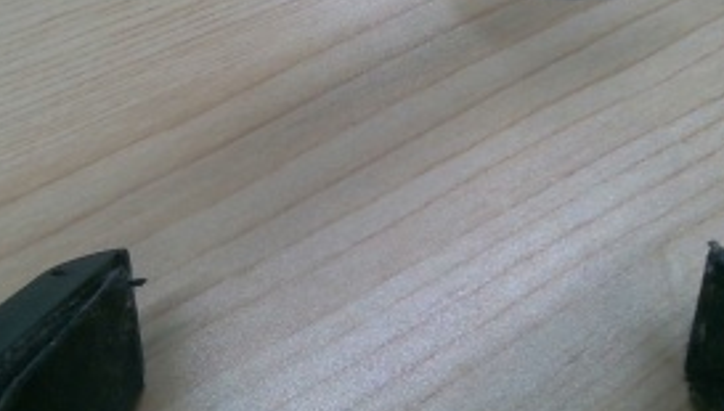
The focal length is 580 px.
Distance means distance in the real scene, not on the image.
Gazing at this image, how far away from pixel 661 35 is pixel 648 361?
0.078 m

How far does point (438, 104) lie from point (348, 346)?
5.6 cm

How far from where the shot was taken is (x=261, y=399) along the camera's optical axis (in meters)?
0.093

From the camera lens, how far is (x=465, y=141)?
4.69 inches

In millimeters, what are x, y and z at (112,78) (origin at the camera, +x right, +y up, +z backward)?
(-55, 28, -128)

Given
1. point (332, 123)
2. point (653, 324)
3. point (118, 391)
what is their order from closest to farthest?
point (118, 391), point (653, 324), point (332, 123)

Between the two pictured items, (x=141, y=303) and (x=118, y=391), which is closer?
(x=118, y=391)

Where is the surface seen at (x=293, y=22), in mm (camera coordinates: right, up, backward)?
(-16, 42, -136)

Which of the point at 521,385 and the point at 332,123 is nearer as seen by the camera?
the point at 521,385

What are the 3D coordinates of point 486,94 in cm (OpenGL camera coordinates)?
(2.7, 2.4, -12.5)

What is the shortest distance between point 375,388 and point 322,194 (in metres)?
0.039

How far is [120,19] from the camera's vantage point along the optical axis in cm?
13.7

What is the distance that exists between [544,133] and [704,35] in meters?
0.049

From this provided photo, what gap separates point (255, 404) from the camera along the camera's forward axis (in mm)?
92

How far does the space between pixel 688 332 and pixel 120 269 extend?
9.3cm

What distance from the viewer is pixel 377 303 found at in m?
0.101

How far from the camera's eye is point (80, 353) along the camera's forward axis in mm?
68

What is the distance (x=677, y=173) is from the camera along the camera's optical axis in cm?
11.5

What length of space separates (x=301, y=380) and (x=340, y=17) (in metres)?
0.085

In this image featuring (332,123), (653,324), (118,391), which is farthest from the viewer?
(332,123)

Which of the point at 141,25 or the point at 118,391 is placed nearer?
the point at 118,391

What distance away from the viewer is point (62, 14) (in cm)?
13.8

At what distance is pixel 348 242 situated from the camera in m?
0.107
